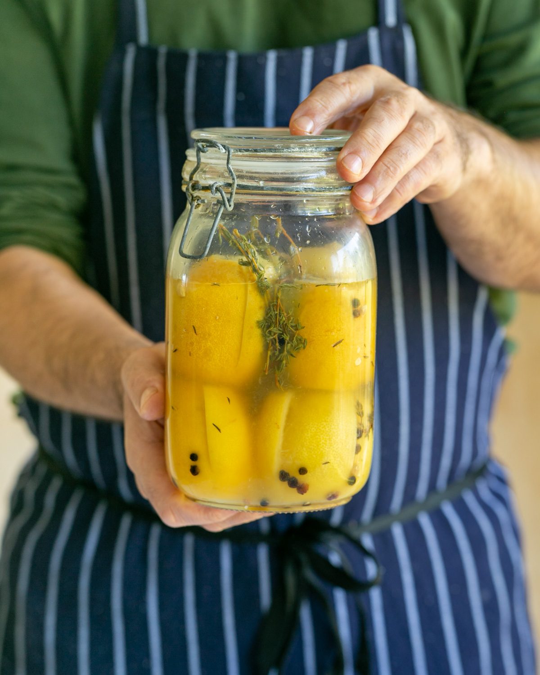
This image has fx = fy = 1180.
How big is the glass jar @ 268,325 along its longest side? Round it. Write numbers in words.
Eight inches.
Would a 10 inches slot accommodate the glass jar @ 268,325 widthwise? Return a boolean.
True
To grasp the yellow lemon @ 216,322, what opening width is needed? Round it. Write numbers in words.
Two inches.
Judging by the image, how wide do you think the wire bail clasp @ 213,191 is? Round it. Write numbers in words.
One inch.
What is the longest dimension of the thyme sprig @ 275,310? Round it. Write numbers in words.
Three inches.
